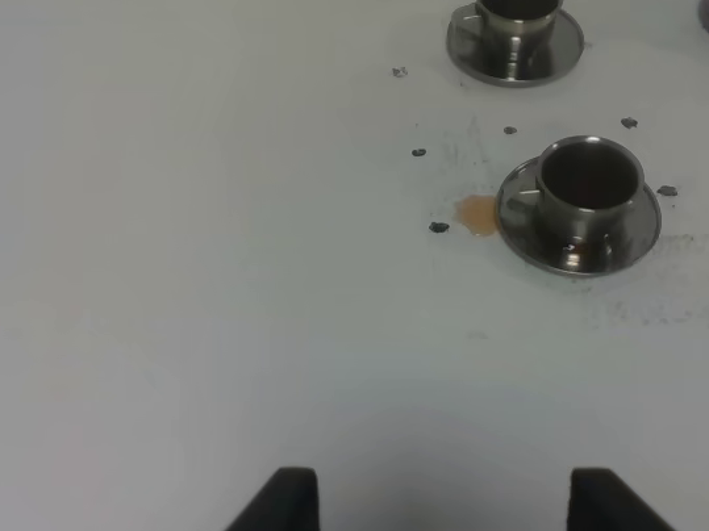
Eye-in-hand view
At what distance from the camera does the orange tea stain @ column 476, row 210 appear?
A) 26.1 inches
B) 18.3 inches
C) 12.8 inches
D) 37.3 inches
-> B
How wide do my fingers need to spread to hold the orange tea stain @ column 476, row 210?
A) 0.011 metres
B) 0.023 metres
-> B
